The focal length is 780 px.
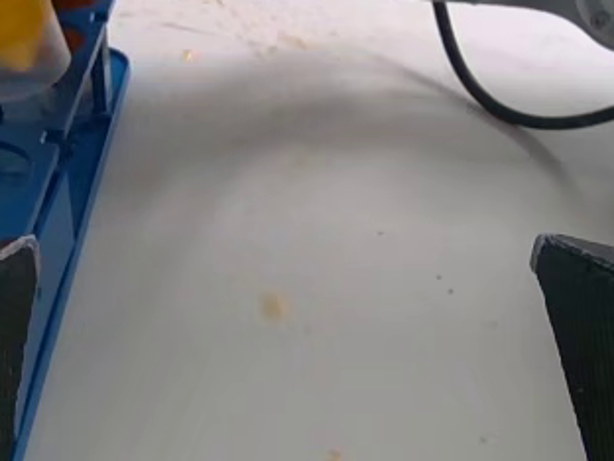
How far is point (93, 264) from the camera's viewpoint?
0.722 feet

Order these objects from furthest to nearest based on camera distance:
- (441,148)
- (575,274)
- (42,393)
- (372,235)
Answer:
1. (441,148)
2. (372,235)
3. (42,393)
4. (575,274)

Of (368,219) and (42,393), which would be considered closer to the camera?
(42,393)

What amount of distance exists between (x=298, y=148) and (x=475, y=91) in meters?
0.081

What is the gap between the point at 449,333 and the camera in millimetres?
216

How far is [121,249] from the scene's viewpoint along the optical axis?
0.226 metres

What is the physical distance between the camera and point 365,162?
0.895ft

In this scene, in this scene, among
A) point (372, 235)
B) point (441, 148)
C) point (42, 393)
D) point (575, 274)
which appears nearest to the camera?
point (575, 274)

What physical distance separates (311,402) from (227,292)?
0.138ft

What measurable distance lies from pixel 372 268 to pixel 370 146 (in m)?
0.064

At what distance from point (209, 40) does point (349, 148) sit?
94 millimetres

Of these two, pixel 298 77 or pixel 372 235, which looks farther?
pixel 298 77

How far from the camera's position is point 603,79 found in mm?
336

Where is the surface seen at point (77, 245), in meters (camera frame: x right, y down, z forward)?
(-0.067, 0.004, 0.222)

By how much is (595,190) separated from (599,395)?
0.199 meters

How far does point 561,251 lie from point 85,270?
152 mm

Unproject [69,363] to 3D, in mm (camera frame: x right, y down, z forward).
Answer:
(-60, 34, 193)

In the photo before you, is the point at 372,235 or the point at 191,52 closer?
the point at 372,235

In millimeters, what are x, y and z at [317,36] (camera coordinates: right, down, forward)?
(4, -86, 342)

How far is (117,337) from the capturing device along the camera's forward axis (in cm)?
20.1

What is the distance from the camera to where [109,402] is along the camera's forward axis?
0.185 m

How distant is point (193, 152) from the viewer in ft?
0.877

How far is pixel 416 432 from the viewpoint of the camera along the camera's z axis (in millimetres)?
190
